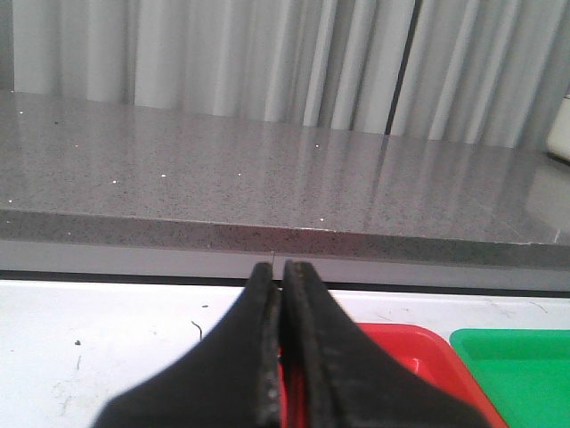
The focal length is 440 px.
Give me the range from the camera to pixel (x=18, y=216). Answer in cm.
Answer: 52.1 centimetres.
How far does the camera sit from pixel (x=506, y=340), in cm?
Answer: 52.3 centimetres.
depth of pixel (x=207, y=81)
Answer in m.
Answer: 1.143 metres.
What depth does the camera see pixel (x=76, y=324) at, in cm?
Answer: 49.1 centimetres.
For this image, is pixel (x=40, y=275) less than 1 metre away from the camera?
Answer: Yes.
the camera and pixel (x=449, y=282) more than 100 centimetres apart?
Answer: No.
